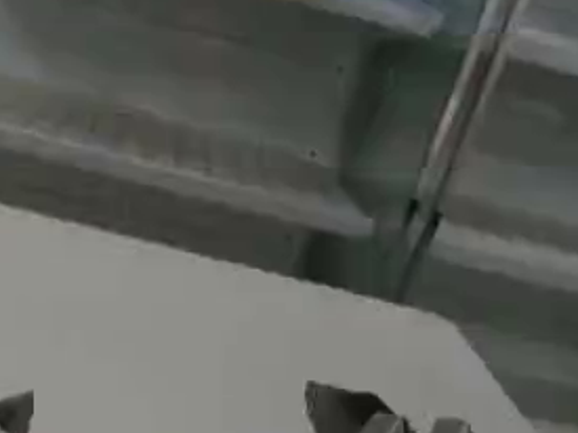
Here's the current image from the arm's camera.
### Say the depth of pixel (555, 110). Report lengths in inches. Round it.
~63 inches.

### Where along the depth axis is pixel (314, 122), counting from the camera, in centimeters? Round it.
~159 centimeters.

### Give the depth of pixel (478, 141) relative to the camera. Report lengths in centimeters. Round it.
~159 centimeters.

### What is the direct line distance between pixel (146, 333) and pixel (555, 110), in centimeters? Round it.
~130 centimeters.

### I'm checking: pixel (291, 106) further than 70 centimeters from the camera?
Yes.

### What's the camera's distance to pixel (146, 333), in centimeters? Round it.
~52 centimeters.

